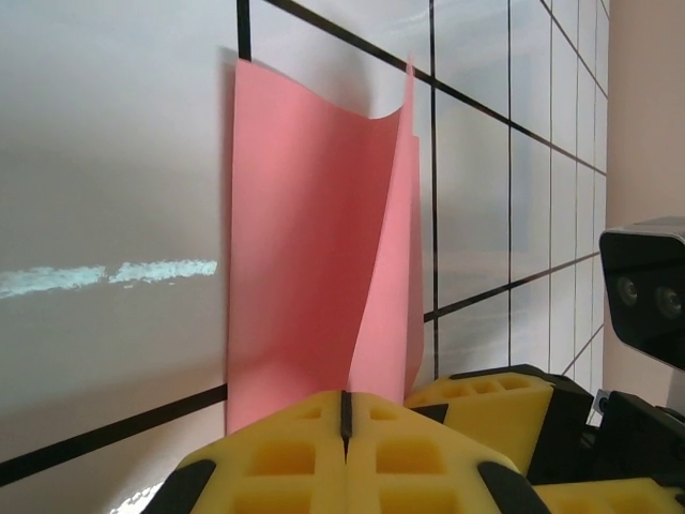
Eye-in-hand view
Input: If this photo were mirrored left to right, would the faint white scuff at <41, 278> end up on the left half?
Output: No.
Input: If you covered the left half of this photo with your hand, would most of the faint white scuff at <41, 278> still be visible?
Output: No.
